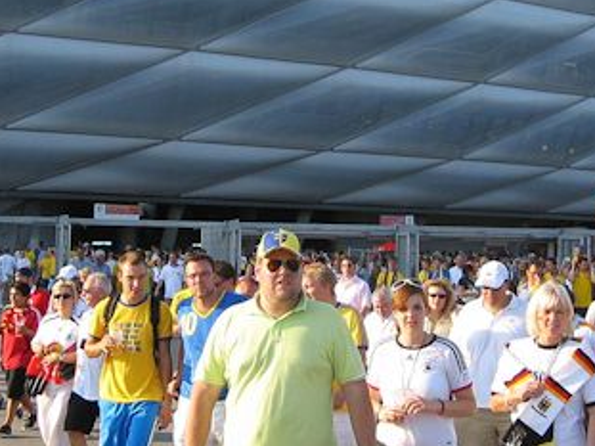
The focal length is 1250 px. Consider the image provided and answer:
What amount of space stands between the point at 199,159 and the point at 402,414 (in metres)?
19.9

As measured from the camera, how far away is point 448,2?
1029 inches

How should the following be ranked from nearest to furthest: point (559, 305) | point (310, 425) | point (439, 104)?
point (310, 425), point (559, 305), point (439, 104)

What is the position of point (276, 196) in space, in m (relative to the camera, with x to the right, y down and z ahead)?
(-0.44, -0.57, 26.39)

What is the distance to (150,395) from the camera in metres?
7.12

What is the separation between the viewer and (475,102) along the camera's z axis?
27.2 metres

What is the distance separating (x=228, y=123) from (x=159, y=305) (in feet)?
58.2

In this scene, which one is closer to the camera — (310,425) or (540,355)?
(310,425)

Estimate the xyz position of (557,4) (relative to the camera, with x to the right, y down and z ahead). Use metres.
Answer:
(5.83, -4.88, 27.50)

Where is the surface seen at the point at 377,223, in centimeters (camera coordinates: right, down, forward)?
(183, 0, 2830)

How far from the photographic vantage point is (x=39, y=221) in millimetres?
16308

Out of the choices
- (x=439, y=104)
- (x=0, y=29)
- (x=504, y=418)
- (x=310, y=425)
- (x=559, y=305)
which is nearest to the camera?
(x=310, y=425)

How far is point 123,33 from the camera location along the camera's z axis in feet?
76.8

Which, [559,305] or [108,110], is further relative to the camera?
[108,110]

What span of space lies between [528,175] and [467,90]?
9.86 feet

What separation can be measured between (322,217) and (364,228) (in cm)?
1197

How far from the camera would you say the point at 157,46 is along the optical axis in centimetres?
2376

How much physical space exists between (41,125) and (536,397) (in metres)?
19.3

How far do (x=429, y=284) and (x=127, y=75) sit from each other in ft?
55.3

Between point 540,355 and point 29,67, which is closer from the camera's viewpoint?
point 540,355

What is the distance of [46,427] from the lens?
855 cm

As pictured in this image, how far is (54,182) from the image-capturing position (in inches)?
957

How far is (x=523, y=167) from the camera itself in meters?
28.6
